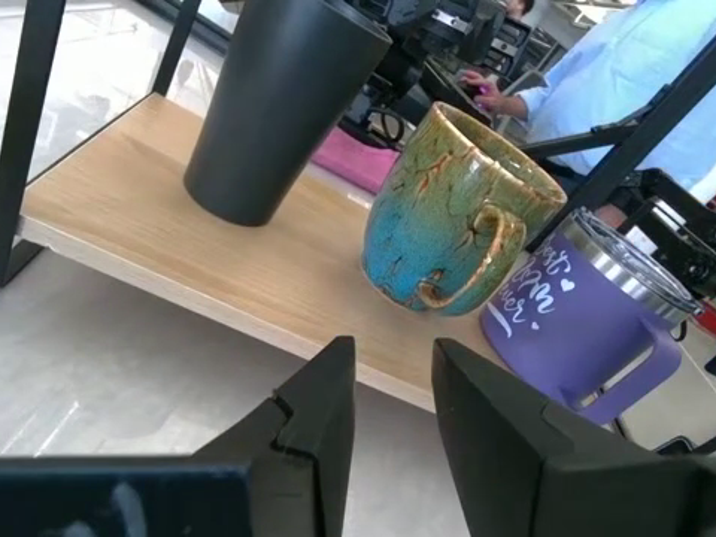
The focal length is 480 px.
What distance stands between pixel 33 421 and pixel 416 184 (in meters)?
0.212

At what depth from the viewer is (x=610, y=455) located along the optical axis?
5.7cm

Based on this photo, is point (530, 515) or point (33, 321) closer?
point (530, 515)

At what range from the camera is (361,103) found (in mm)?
664

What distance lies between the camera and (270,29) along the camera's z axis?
0.221 metres

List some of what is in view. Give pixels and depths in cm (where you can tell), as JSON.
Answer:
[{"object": "purple mug", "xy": [586, 305], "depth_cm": 31.6}, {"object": "person", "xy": [616, 90]}, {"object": "black cup", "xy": [275, 111], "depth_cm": 23.9}]

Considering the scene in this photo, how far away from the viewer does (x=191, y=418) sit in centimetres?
22.8

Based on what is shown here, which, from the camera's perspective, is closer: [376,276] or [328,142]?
[376,276]

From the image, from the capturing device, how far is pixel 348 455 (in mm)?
89

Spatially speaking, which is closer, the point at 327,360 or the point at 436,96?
the point at 327,360

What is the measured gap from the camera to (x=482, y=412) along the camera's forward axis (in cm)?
7.6

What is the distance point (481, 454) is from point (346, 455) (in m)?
0.025

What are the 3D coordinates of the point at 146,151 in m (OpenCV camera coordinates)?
(-0.120, -0.066, 0.271)

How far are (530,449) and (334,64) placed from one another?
208mm

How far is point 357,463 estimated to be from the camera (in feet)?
0.855

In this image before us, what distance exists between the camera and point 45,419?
0.637 ft

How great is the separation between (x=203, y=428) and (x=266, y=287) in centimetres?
7.5

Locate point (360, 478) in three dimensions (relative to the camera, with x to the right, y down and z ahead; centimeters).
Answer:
(0.1, 11.1, 25.4)
